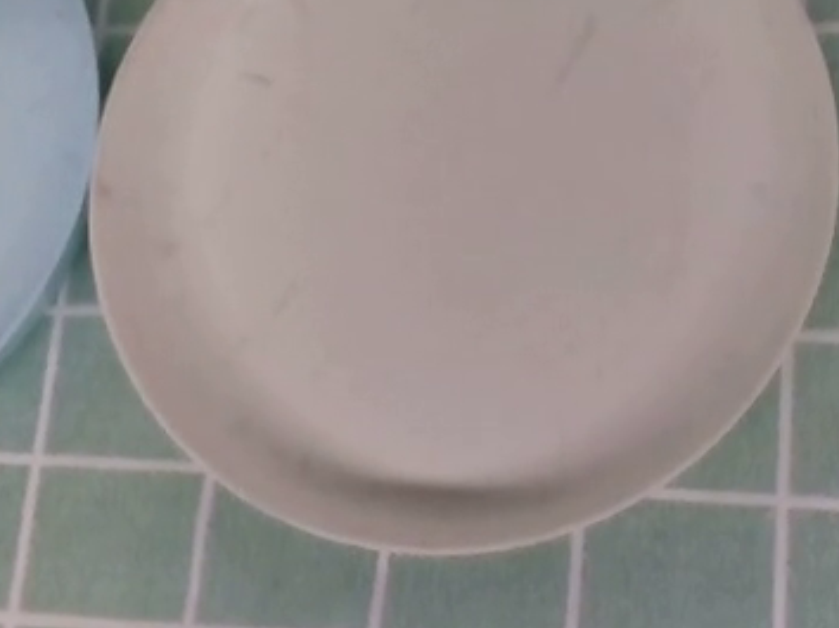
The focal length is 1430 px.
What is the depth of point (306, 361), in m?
0.38
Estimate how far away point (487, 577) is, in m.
0.36
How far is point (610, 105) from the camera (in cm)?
37.9
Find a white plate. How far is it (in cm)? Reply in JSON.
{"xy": [468, 162], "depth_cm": 38.2}
